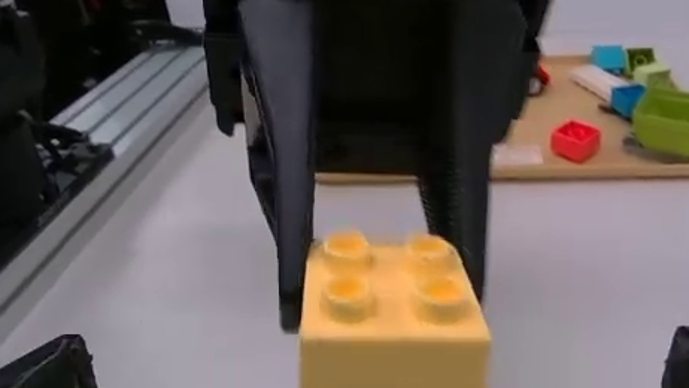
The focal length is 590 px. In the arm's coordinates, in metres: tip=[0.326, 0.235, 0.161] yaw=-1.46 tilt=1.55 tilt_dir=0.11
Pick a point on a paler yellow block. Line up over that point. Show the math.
Paler yellow block: pixel (395, 336)
Spot straight below the gripper: (380, 364)
Offset right in the image ≈ 0.002 m
Offset up in the image ≈ 0.004 m
Image right, in the arm's axes = (cos(yaw), sin(yaw)) = (cos(-1.46), sin(-1.46)) = (0.111, -0.994)
Image up, in the arm's axes = (-sin(yaw), cos(yaw)) = (0.994, 0.111)
Move = offset right × image right + offset up × image up = 0.002 × (0.111, -0.994) + 0.004 × (0.994, 0.111) = (0.004, -0.002) m
New position = tip + move = (0.326, 0.235) + (0.004, -0.002) = (0.330, 0.233) m
Distance to move = √(0.004² + (-0.002)²) = 0.004 m
Lined up before moving (within 0.02 m)? 0.004 < 0.02, so yes
